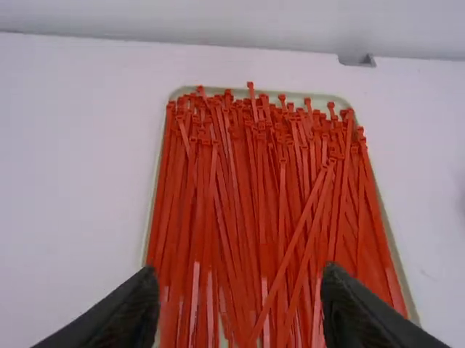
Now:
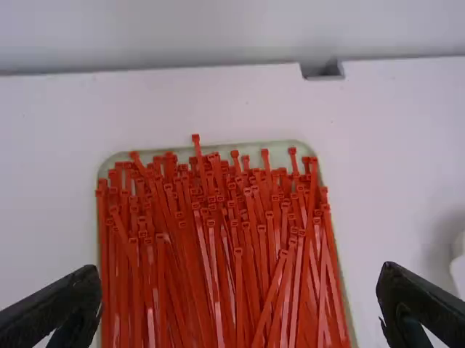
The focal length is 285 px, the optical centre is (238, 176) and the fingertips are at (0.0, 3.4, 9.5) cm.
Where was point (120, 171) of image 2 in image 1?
[187, 100]
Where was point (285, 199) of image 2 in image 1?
[325, 133]
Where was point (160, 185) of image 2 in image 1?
[219, 109]
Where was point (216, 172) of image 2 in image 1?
[266, 107]
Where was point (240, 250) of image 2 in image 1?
[285, 160]
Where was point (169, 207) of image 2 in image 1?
[225, 125]
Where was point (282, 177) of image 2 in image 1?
[323, 118]
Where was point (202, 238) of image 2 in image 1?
[251, 149]
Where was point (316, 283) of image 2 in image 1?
[355, 200]
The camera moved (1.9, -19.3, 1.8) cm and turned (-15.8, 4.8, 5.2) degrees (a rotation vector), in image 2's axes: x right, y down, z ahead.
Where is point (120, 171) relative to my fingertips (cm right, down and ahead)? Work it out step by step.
In image 1: (187, 100)
Lens distortion: small
With the camera's turn undone = (187, 100) rotated by (15.8, -4.8, -5.2) degrees = (142, 11)
Shift in y = 11 - 171 = -160 px
Pixels from centre = 11 - 176 = -165 px
Depth = (focal length × move down - pixels from centre × move ahead) / shift = (285 × (-19.3) - (-165) × 1.8) / (-160) = (-5500.5 - (-297)) / (-160) = -5203.5 / (-160) = 32.5 cm
Right of the camera = (x - centre x) × depth / focal length = (120 - 238) × 32.5 / 285 = -13.5 cm
Down from the camera = (y - centre y) × depth / focal length = (171 - 176) × 32.5 / 285 = -0.6 cm
From the fingertips = (right, down, depth) - fingertips = (-13.5, -0.6, 32.5) - (0.0, 3.4, 9.5) = (-13.5, -4.0, 23.0) cm
Between the fingers? no
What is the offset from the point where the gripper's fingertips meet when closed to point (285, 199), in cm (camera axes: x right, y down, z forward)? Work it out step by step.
In image 1: (325, 133)
Lens distortion: small
With the camera's turn undone = (325, 133) rotated by (15.8, -4.8, -5.2) degrees = (298, 41)
Shift in y = 41 - 199 = -158 px
Pixels from centre = 41 - 176 = -135 px
Depth = (focal length × move down - pixels from centre × move ahead) / shift = (285 × (-19.3) - (-135) × 1.8) / (-158) = (-5500.5 - (-243)) / (-158) = -5257.5 / (-158) = 33.3 cm
Right of the camera = (x - centre x) × depth / focal length = (285 - 238) × 33.3 / 285 = 5.5 cm
Down from the camera = (y - centre y) × depth / focal length = (199 - 176) × 33.3 / 285 = 2.7 cm
From the fingertips = (right, down, depth) - fingertips = (5.5, 2.7, 33.3) - (0.0, 3.4, 9.5) = (5.5, -0.7, 23.8) cm
Between the fingers? no
